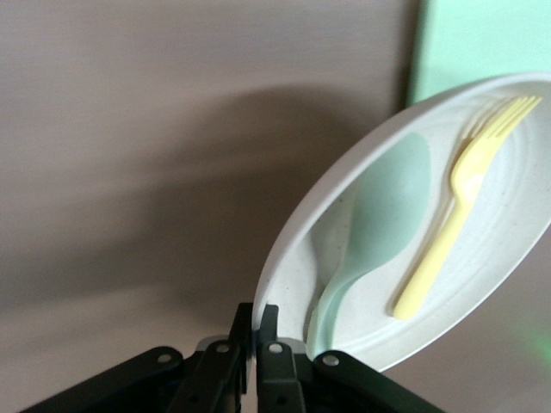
Subtracting the depth of the plate at x=344, y=216 from that of the fork at x=455, y=216 gives 3 cm.
Between the fork at x=455, y=216 and the tray at x=473, y=39, the distance is 12 cm.
The photo places the tray at x=473, y=39 at a depth of 22 cm.
From where the picture was taken, pixel x=13, y=280 is about 18 cm away.
Measured point to point, pixel x=176, y=386 and the plate at x=344, y=216 are 10 cm apart.
